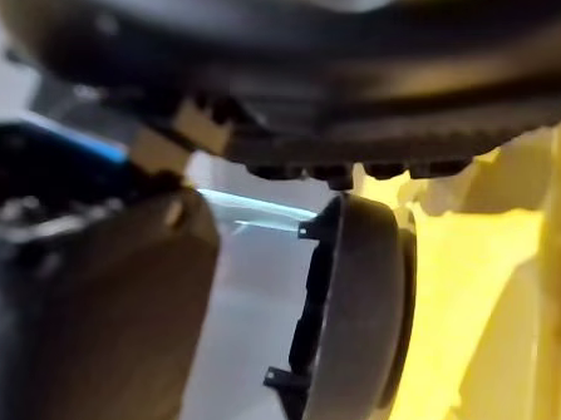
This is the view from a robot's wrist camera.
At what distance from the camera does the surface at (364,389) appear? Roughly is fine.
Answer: 16 cm
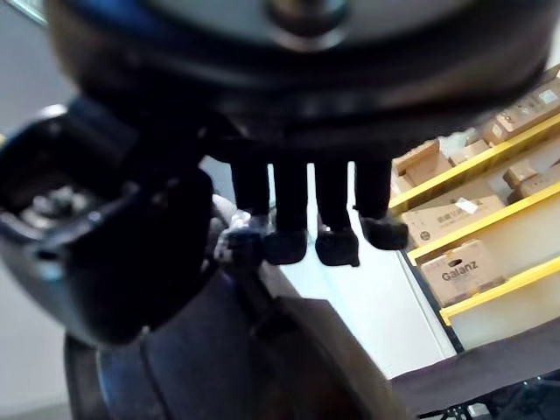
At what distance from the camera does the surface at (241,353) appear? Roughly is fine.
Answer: 10 cm
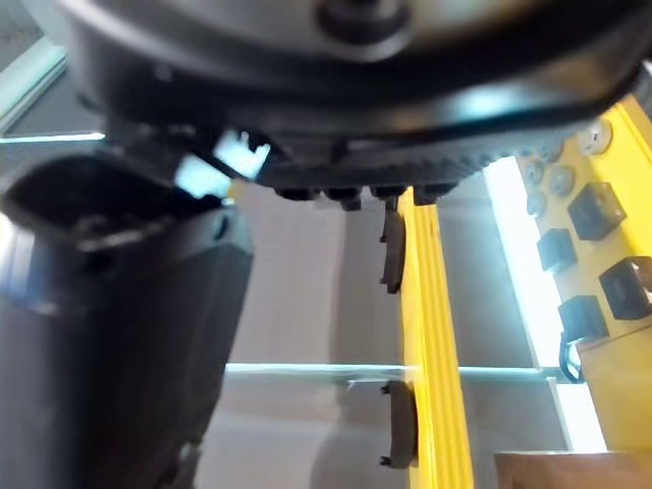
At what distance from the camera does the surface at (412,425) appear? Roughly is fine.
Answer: 46 cm
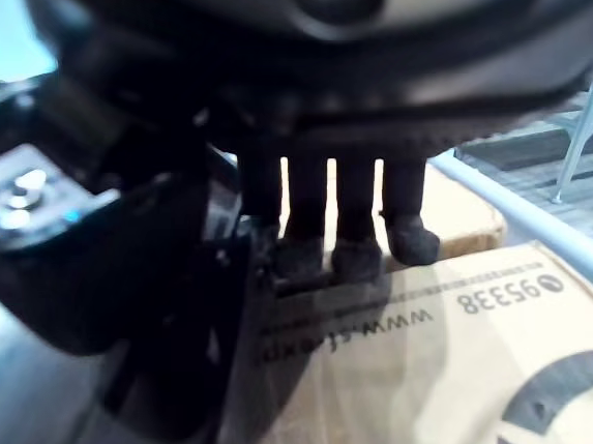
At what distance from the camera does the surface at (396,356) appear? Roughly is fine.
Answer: 8 cm
